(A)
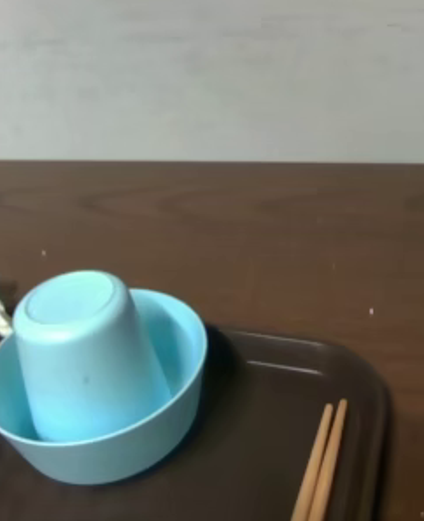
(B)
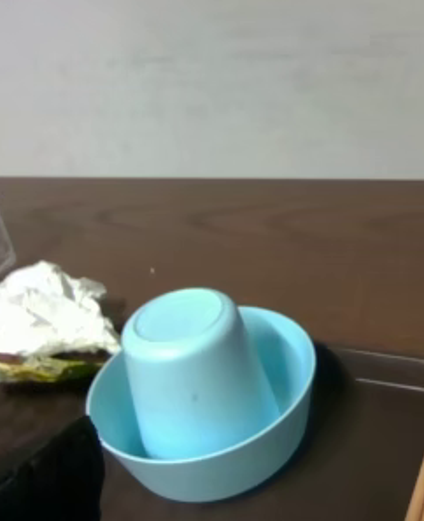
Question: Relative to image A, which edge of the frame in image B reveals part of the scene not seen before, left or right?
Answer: left

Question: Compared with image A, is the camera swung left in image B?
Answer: yes

